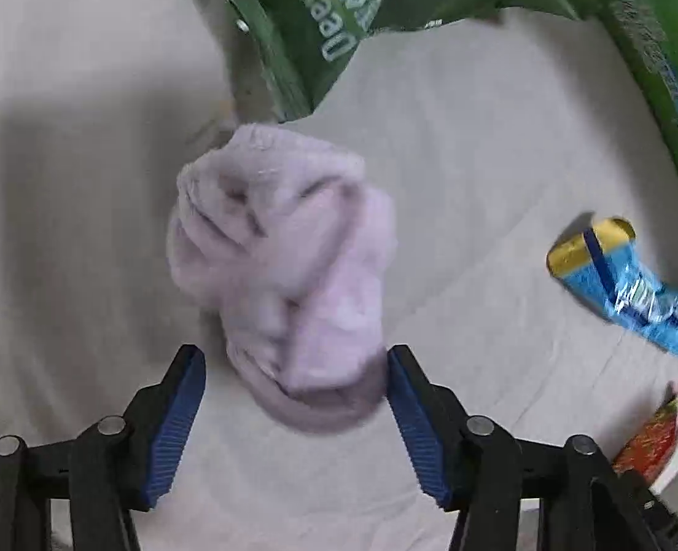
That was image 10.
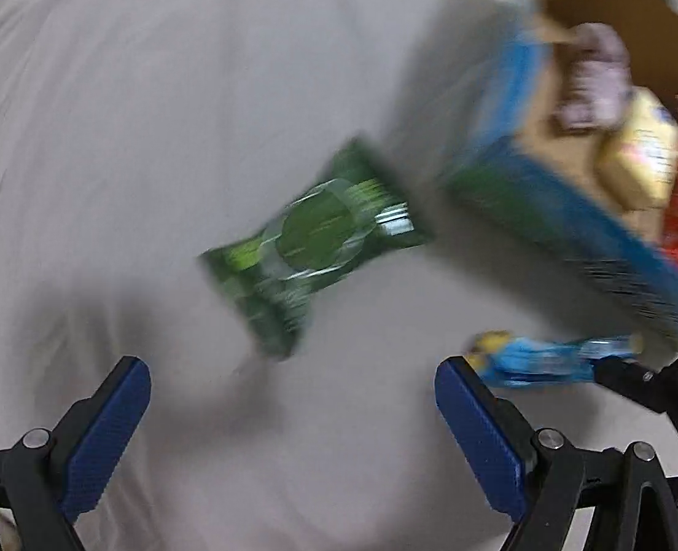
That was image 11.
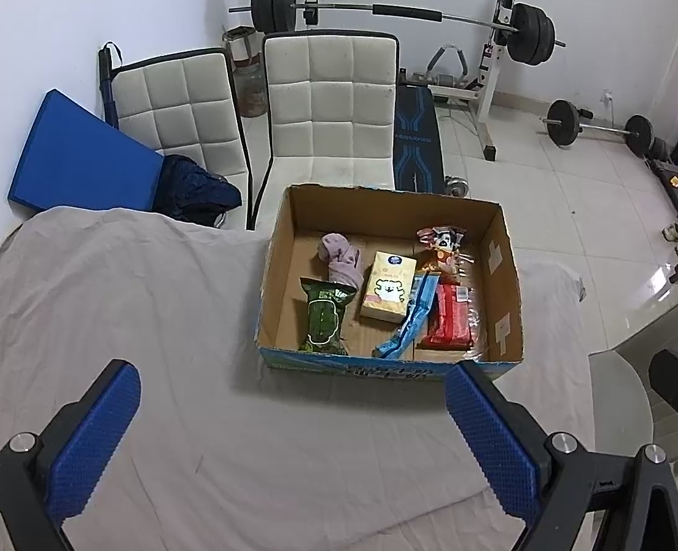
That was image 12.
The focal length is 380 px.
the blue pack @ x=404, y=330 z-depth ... 52.4 centimeters
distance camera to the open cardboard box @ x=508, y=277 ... 50.3 centimeters
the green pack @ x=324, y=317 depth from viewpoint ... 50.7 centimeters
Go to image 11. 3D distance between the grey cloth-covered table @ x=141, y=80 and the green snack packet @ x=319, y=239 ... 19.6 centimeters
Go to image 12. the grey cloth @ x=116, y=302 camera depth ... 54.9 centimeters
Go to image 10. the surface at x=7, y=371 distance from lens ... 13.9 centimeters
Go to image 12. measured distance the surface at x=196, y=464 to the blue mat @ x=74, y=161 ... 75.2 centimeters
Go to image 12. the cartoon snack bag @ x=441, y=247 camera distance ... 56.2 centimeters
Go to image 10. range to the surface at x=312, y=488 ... 18.5 centimeters
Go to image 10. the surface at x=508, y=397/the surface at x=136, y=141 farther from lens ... The surface at x=508, y=397
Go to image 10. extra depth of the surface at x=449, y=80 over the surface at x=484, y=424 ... 5.5 centimeters
